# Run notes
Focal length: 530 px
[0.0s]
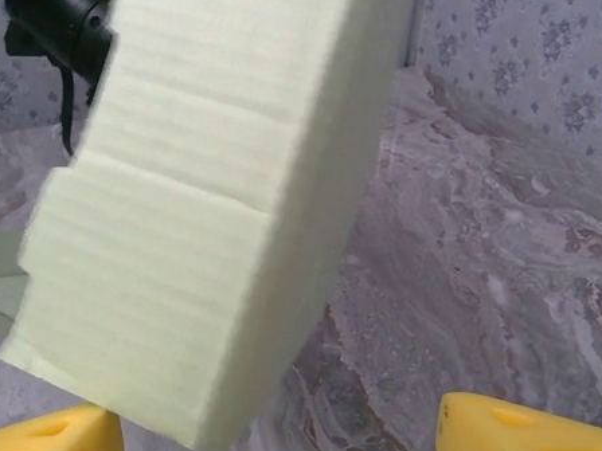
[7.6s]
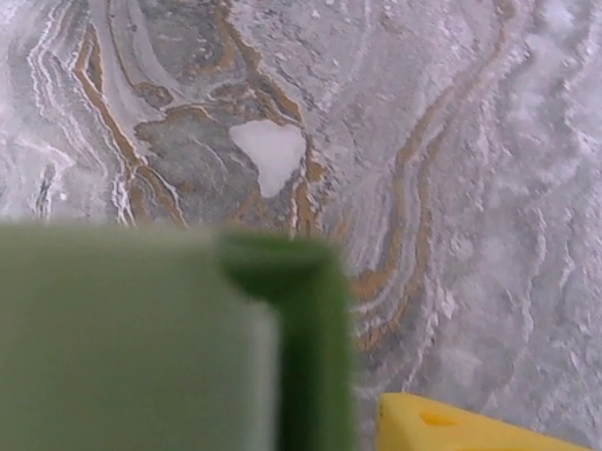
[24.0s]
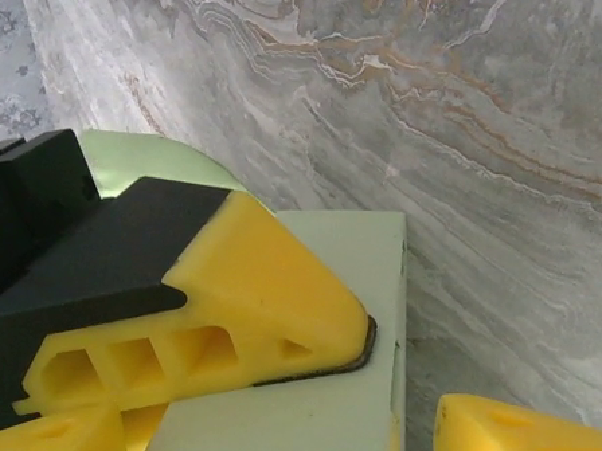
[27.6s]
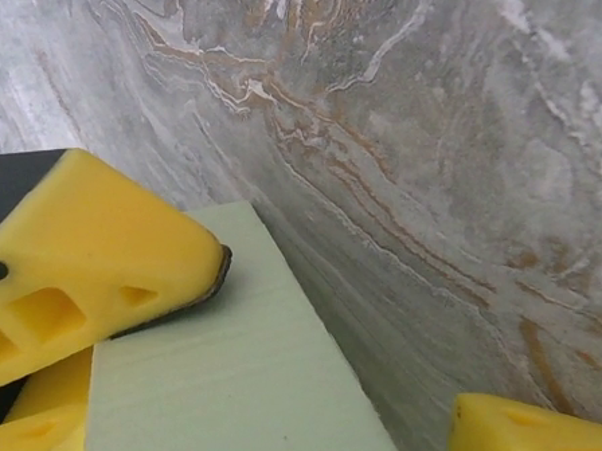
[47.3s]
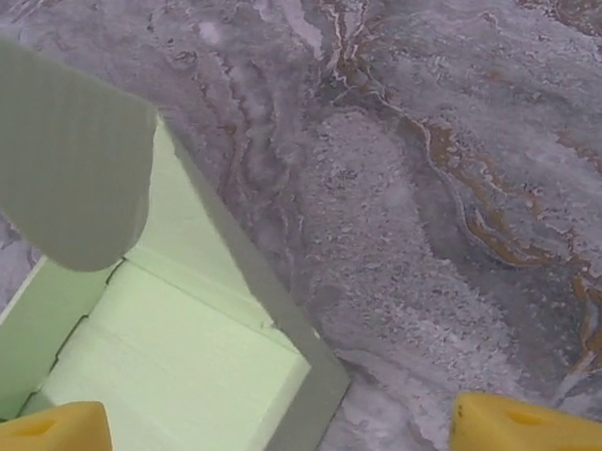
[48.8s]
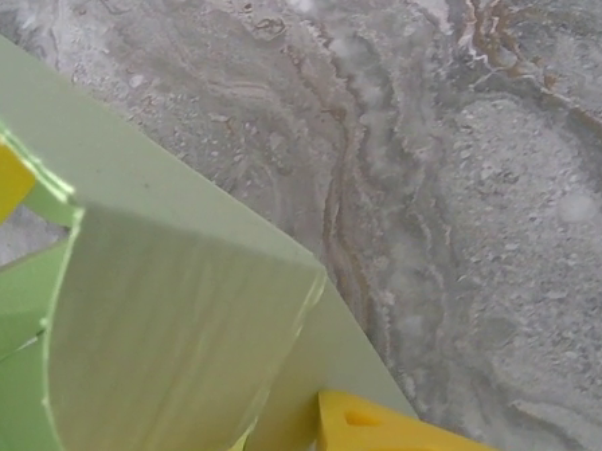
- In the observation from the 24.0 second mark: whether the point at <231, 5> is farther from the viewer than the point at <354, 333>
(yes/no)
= Yes
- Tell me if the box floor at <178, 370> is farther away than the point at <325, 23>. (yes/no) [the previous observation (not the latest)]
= No
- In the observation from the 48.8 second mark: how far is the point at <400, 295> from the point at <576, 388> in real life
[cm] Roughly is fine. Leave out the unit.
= 6
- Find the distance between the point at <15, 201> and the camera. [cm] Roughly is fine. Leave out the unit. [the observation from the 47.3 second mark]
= 7
